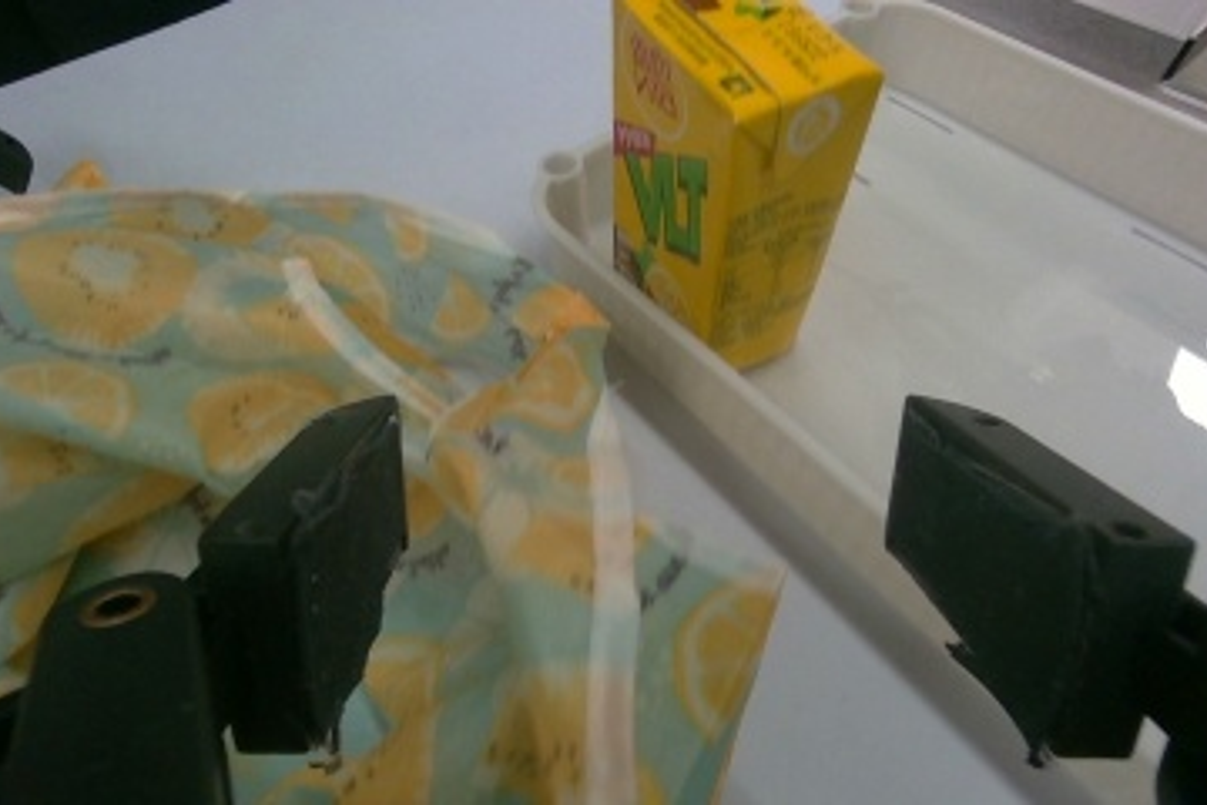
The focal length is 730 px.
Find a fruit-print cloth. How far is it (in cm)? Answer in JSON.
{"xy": [125, 330], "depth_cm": 19.8}
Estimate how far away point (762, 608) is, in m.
0.126
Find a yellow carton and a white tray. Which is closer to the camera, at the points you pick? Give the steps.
Yellow carton: pixel (745, 92), depth ≈ 16.1 cm
White tray: pixel (1024, 300), depth ≈ 26.2 cm
Comparison: 16.1 < 26.2
Closer to the camera: yellow carton
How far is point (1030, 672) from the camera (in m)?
0.075
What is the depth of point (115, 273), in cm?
20.0
